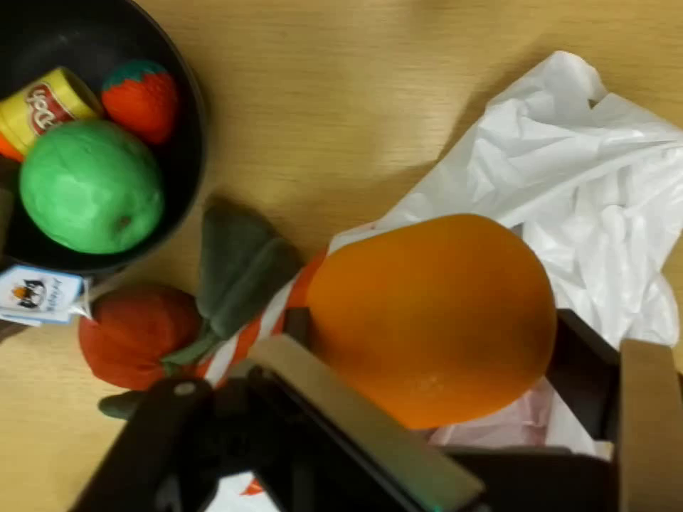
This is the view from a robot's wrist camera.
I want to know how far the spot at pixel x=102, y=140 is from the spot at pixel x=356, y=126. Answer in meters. 0.160
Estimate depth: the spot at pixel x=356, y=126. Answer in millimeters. 354
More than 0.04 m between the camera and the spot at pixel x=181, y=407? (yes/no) Yes
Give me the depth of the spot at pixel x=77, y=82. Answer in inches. 12.5
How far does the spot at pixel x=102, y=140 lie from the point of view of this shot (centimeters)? 29.6
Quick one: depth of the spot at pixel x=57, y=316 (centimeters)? 33.6
